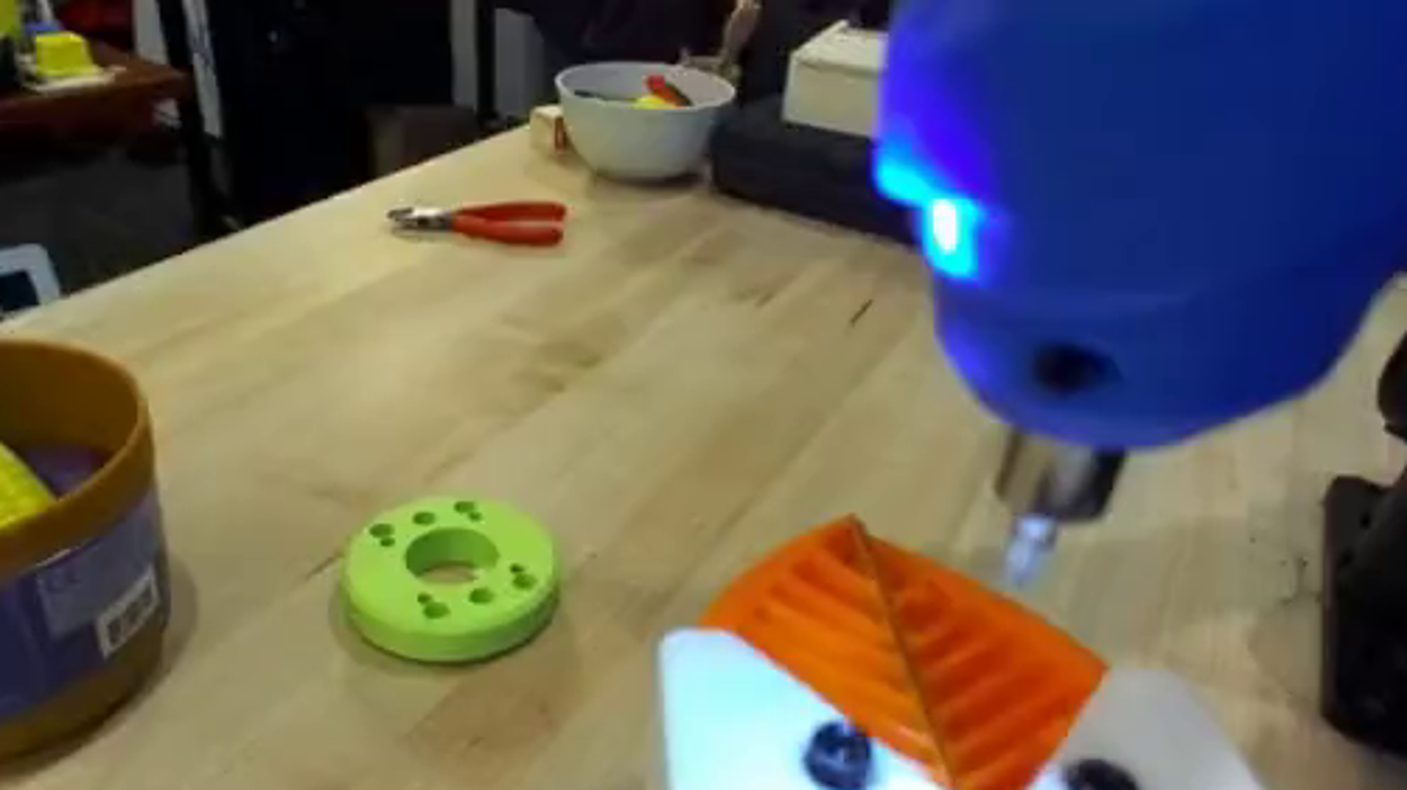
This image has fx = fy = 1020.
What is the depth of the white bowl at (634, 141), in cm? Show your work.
Actual size ≈ 12.1 cm
Edge pixels: (567, 120), (716, 120)
Apparent size = 716 − 567 = 149 px
Distance = focal length × actual size / apparent size = 1020 × 12.1 / 149 = 82.8 cm
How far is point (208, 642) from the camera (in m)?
0.40
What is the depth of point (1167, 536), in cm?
49.3
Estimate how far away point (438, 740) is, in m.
0.37
